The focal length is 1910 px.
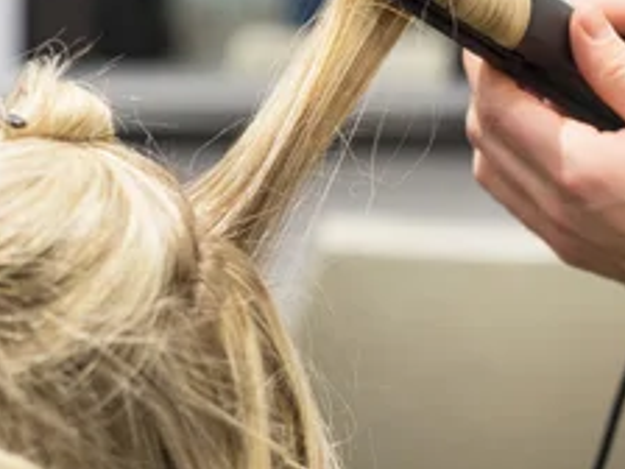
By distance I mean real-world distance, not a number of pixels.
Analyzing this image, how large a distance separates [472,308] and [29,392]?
1.59m

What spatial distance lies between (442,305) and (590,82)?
55.7 inches

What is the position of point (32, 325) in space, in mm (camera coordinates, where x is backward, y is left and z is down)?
(-887, 131, 42)

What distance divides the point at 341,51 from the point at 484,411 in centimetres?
155

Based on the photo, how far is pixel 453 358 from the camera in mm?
2448

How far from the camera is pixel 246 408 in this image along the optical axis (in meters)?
0.94

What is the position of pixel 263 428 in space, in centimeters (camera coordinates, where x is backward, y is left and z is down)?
(-94, 2, 10)

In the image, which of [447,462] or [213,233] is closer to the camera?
[213,233]

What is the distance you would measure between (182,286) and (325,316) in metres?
1.49

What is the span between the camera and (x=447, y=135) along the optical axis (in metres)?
3.08

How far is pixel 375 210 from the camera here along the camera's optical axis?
10.1 ft

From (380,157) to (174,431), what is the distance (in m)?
2.05

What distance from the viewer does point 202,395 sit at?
3.03ft

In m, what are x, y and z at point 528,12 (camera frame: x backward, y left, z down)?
(-1.00, -0.11, -0.11)

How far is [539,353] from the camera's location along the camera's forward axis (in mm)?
2449

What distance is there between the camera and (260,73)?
3.06 m

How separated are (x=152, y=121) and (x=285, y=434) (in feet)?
6.47

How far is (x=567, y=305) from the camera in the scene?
2442 millimetres

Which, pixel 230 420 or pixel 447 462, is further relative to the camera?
pixel 447 462

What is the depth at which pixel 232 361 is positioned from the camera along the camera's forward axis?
94cm
